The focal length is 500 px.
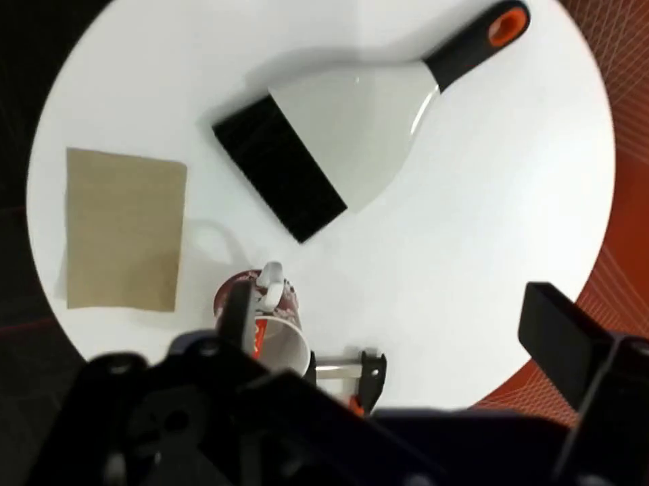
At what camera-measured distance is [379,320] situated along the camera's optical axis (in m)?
0.57

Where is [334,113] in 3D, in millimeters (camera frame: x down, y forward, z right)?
(-116, 445, 8)

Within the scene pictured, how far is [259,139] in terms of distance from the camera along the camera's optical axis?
1.451 ft

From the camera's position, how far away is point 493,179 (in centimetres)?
51.8

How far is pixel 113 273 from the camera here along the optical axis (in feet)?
1.59

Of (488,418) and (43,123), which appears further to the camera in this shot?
(43,123)

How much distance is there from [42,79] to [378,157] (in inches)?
35.89

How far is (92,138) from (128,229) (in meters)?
0.09

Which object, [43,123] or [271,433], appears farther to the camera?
[43,123]

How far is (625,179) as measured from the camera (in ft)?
1.84

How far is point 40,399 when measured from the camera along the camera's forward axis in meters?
1.44

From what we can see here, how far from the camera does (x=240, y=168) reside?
0.45 meters

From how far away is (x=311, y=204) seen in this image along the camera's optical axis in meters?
0.48

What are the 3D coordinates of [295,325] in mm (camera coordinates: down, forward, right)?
(75, 449, -26)

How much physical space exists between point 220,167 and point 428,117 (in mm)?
202

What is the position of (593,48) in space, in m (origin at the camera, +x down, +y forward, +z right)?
(-0.185, 0.490, 0.254)

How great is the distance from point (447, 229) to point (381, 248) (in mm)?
73

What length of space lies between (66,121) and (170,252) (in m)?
0.15

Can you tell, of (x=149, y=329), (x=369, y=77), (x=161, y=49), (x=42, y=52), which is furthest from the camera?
(x=42, y=52)

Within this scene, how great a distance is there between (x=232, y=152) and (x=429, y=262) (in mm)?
245

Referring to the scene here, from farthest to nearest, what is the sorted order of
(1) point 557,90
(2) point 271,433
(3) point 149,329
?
(3) point 149,329
(1) point 557,90
(2) point 271,433

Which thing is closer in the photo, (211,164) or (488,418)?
(488,418)

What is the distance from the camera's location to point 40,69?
3.376 feet
